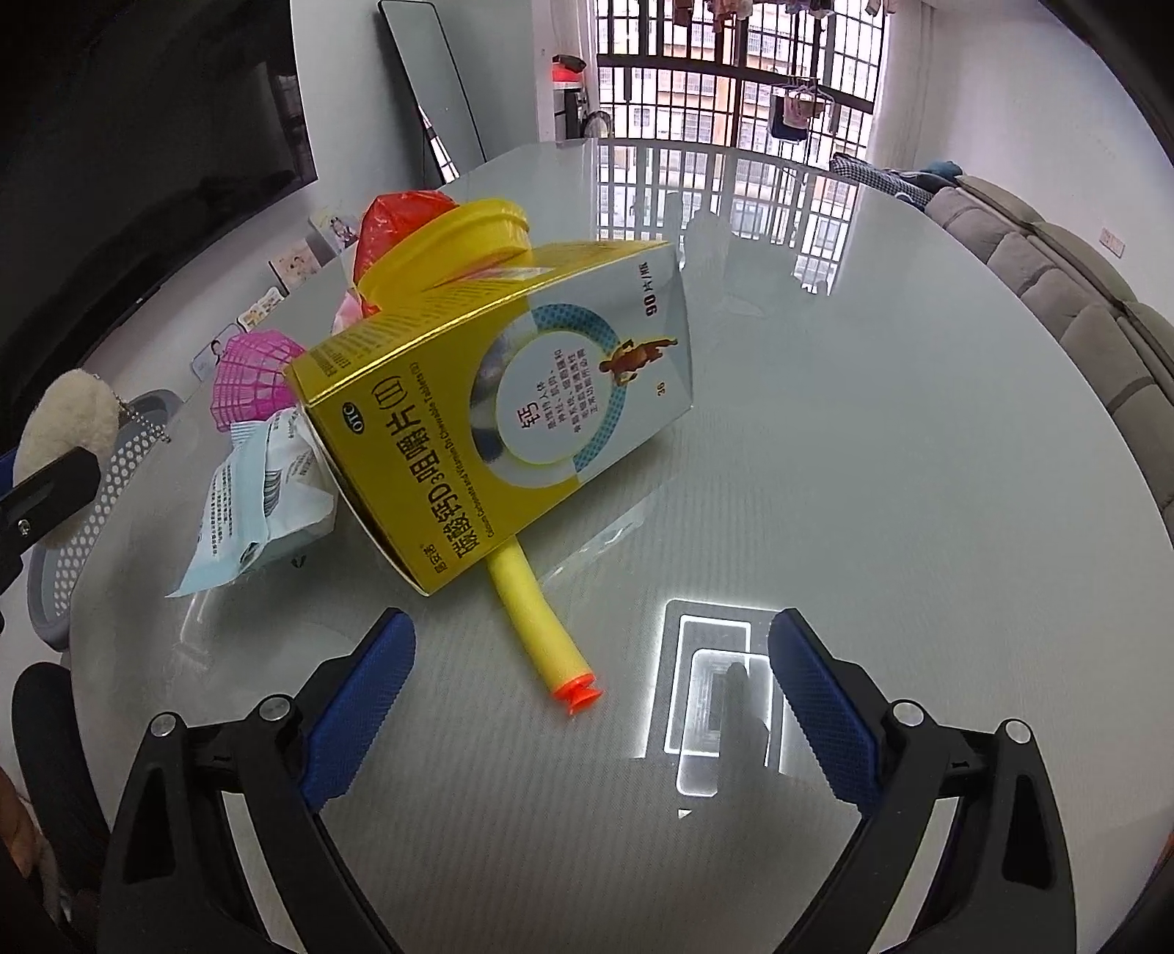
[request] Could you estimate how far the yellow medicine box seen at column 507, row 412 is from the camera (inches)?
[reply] 4.5 in.
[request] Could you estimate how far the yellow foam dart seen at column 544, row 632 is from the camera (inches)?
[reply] 4.7 in.
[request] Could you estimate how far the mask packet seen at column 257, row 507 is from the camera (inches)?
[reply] 4.6 in.
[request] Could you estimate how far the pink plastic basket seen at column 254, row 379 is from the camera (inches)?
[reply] 6.6 in.
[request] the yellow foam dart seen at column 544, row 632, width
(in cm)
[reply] 1.3 cm.
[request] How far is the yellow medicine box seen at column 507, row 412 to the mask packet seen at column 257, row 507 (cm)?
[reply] 9.0 cm.
